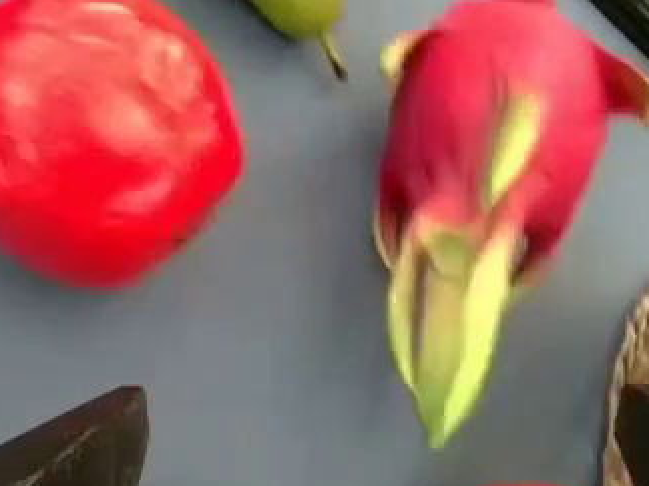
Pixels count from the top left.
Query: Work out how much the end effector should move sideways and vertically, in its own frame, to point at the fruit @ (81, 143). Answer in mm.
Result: left: 65; up: 37
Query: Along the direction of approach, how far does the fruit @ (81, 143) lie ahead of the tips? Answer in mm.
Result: 57
